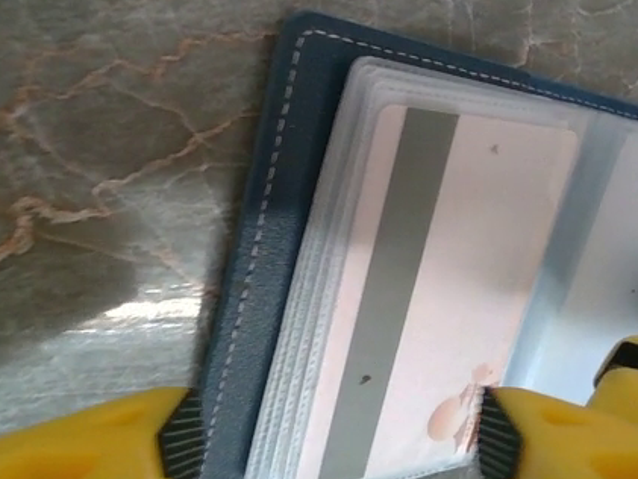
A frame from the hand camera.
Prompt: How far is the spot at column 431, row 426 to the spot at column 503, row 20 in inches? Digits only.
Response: 3.7

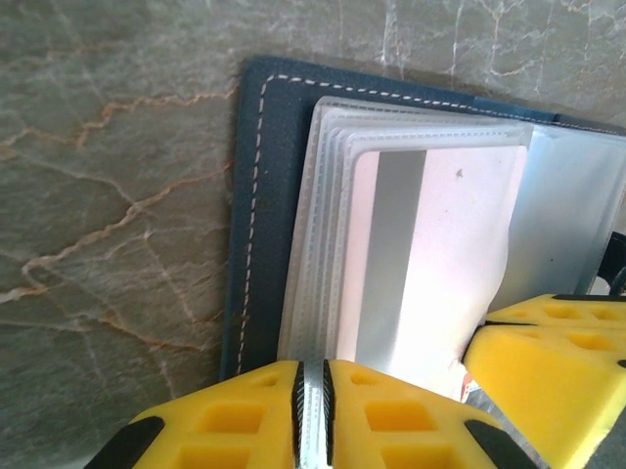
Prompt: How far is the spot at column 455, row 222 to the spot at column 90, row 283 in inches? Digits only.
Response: 3.4

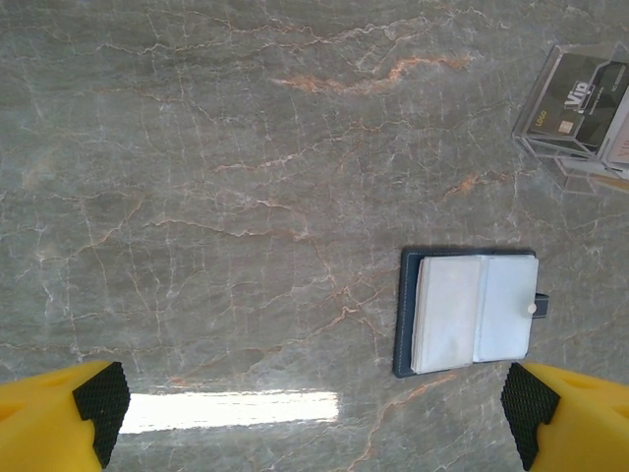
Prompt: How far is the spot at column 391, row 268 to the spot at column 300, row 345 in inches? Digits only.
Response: 3.6

